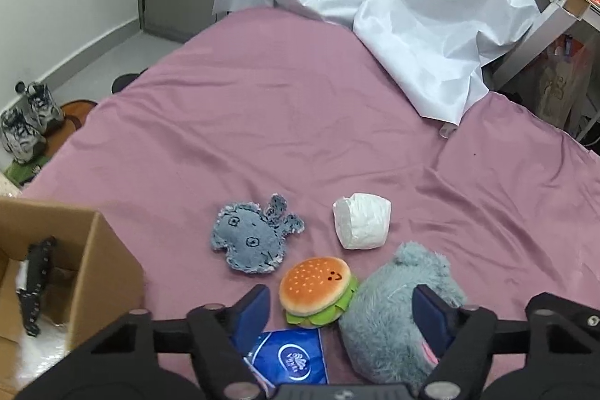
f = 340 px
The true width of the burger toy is 5.4 centimeters.
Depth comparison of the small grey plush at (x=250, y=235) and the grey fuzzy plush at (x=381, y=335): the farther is the small grey plush.
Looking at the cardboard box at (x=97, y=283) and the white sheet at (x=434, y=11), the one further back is the white sheet.
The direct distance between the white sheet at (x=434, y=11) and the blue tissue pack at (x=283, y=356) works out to 60.3 centimeters.
